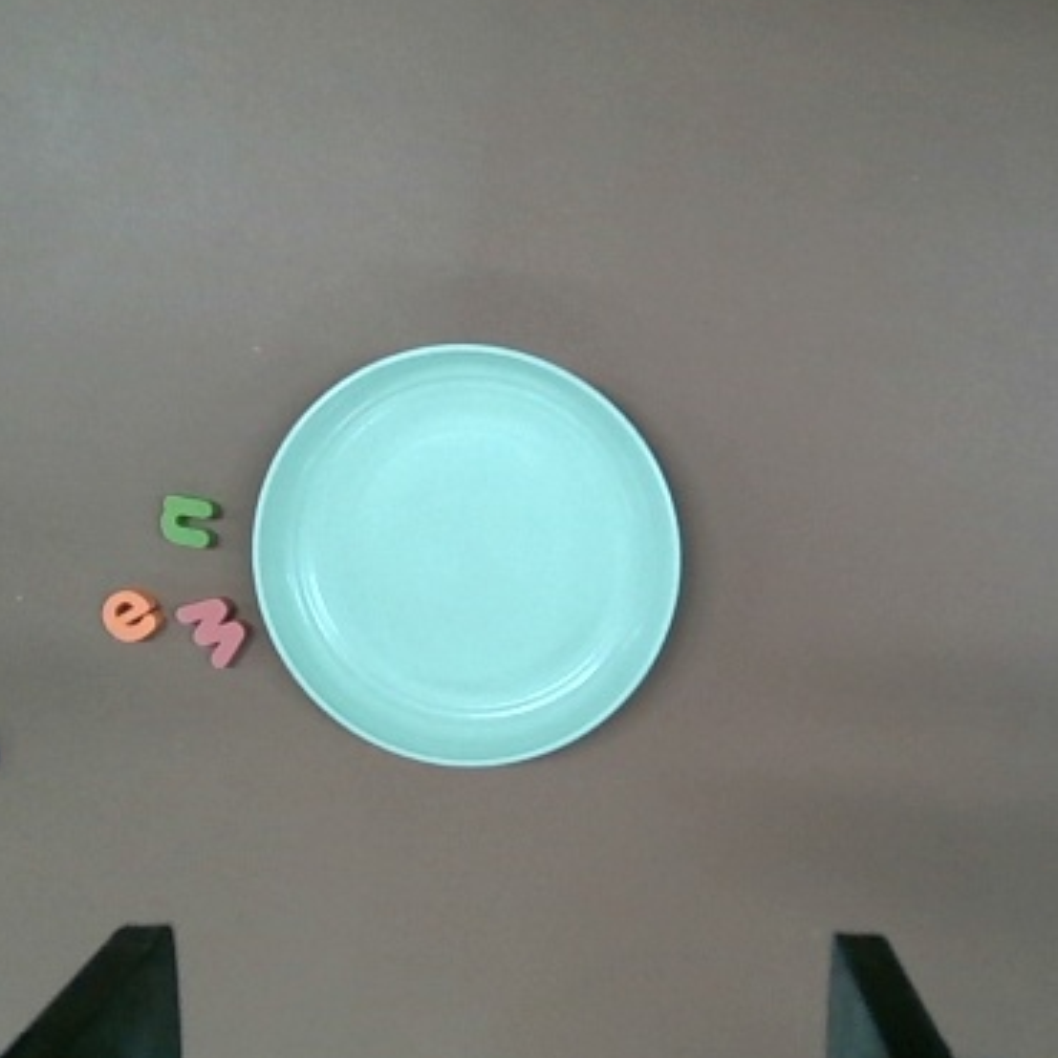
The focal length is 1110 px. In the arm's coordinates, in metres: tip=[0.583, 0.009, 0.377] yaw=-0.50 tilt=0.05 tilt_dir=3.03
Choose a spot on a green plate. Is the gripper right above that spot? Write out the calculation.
Green plate: at (468, 534)
Going straight down, the gripper lands at: (589, 575)
Offset right in the image ≈ -0.058 m
Offset up in the image ≈ 0.020 m
Image right, in the arm's axes = (cos(yaw), sin(yaw)) = (cos(-0.50), sin(-0.50)) = (0.878, -0.479)
Image up, in the arm's axes = (-sin(yaw), cos(yaw)) = (0.479, 0.878)
Move = offset right × image right + offset up × image up = -0.058 × (0.878, -0.479) + 0.020 × (0.479, 0.878) = (-0.041, 0.045) m
Goal = tip + move = (0.583, 0.009) + (-0.041, 0.045) = (0.542, 0.054) m
Length of the move = √((-0.041)² + 0.045²) = 0.061 m
Lined up (within 0.02 m)? 0.061 ≥ 0.02, so no
